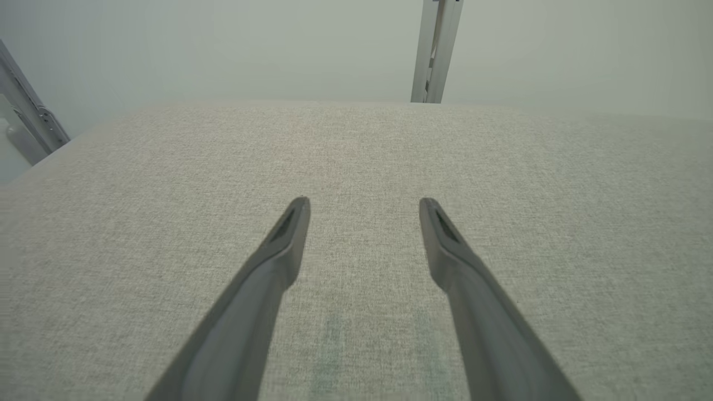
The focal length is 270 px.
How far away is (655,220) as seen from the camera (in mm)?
201

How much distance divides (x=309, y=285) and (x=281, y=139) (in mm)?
174

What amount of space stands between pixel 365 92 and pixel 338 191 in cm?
50.2

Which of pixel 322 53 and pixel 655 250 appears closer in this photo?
pixel 655 250

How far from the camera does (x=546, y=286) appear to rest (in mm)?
163

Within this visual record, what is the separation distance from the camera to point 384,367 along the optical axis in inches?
5.27

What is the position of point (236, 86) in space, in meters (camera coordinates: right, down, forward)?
(-0.294, -0.249, 0.648)

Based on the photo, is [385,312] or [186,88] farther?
[186,88]

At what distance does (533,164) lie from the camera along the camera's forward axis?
0.254m

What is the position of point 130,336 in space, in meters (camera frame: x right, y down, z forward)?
(-0.125, 0.081, 0.141)

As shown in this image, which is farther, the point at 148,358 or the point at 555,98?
the point at 555,98

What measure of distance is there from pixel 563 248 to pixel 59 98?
1077 millimetres

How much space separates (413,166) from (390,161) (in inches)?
0.83

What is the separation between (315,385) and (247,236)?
0.343 ft

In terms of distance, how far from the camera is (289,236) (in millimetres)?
81

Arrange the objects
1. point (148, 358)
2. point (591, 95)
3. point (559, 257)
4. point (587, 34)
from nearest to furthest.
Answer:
1. point (148, 358)
2. point (559, 257)
3. point (587, 34)
4. point (591, 95)

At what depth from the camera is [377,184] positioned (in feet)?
0.759

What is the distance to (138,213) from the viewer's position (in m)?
0.205

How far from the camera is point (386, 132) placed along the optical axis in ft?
0.987

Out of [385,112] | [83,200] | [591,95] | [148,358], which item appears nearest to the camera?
[148,358]

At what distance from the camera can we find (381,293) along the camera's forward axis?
16.1 cm

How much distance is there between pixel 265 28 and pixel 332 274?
0.591 meters

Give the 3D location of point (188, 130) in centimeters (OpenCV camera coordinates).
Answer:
(-19.7, -6.9, 30.9)
